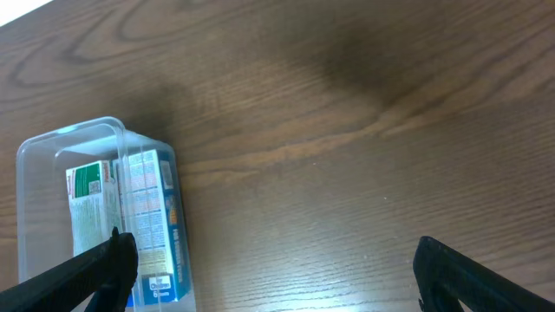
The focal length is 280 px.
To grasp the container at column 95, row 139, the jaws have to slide left.
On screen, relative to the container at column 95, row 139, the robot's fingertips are lower.
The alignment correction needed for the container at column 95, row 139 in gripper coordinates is 19 cm to the left and 4 cm down.
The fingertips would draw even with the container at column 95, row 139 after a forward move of 20 cm.
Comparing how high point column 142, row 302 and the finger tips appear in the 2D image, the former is lower.
